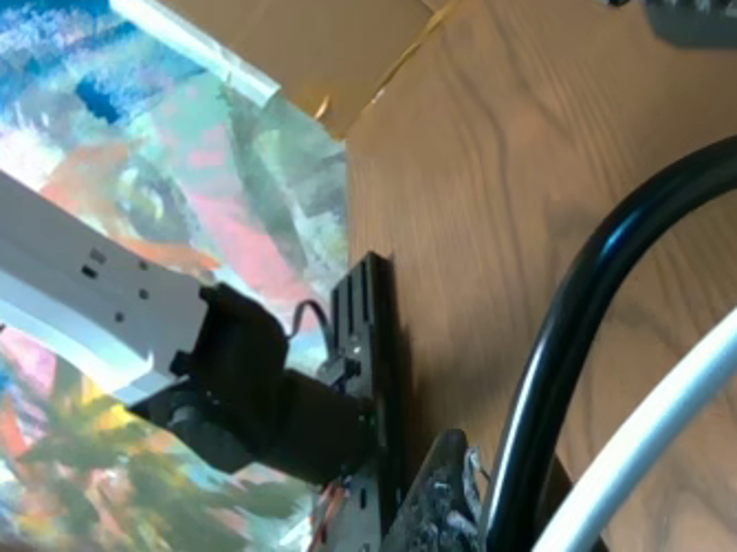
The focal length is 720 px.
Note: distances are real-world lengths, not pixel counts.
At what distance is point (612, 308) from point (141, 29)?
772 mm

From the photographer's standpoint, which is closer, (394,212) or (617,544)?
(617,544)

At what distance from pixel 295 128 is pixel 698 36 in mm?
925

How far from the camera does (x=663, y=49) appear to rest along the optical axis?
1.495 ft

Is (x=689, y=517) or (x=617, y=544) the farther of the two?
(x=617, y=544)

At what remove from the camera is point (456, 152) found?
64.7 centimetres

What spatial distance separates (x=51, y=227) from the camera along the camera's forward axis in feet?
1.257

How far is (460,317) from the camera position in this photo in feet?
1.662

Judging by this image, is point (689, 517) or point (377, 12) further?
point (377, 12)

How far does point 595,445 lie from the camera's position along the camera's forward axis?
347 mm

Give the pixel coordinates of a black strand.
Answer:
(603, 260)

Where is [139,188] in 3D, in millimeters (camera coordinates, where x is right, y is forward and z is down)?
(-319, 1064, -126)

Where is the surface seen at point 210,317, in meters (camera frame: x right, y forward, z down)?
(-0.090, 0.434, 0.024)

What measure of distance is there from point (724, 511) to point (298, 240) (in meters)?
0.889

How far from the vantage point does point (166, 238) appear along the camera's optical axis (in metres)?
1.108

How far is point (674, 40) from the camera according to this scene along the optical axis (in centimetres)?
13.2

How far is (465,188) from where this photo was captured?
59.9cm

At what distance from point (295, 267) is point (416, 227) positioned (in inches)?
20.61
